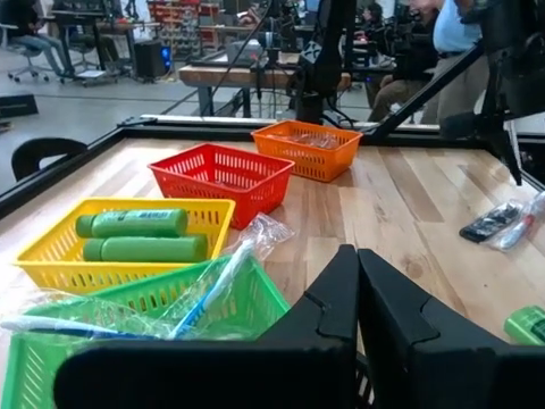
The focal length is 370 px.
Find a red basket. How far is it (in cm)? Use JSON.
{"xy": [214, 170], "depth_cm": 57.6}
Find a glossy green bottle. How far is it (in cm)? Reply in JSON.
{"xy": [161, 222], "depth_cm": 35.5}
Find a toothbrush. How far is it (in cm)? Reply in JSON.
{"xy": [194, 316], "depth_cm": 25.0}
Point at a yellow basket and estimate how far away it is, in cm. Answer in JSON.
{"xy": [50, 260], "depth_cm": 32.5}
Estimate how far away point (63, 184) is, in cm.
57.1
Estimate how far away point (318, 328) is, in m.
0.061
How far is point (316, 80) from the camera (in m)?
0.677
